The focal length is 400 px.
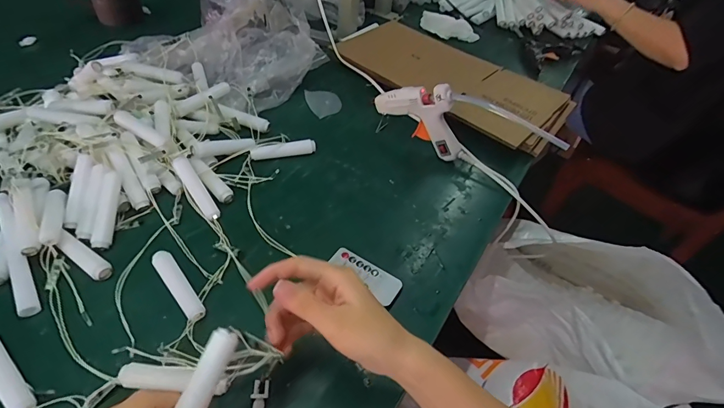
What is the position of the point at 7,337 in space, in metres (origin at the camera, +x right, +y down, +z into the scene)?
(-0.322, 0.122, 0.363)

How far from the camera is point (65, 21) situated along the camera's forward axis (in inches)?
30.65

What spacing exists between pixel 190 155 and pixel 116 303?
0.198 m

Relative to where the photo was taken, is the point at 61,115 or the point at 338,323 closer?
the point at 338,323

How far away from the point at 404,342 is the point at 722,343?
1.735ft

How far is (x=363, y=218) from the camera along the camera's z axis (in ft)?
1.654

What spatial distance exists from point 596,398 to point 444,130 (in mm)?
415

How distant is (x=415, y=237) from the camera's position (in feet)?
1.623

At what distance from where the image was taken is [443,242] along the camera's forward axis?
19.40 inches

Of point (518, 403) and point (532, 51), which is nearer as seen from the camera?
point (518, 403)

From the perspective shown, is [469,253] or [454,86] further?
[454,86]

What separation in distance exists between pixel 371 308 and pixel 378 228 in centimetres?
19.8

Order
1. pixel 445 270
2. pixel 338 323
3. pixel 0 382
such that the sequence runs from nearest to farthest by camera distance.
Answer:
pixel 338 323 → pixel 0 382 → pixel 445 270

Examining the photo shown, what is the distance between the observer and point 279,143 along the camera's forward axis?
561 mm

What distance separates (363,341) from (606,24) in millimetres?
1128

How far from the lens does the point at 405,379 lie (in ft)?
1.012

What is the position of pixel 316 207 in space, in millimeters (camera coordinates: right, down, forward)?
(-58, 5, 513)

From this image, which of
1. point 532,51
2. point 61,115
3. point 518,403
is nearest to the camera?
point 61,115

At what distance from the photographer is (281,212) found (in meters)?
0.500

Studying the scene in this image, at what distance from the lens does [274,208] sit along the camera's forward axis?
0.504 metres

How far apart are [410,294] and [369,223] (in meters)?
0.105

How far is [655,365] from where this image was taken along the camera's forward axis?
0.662 m

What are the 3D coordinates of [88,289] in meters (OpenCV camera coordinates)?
(-0.277, 0.087, 0.405)
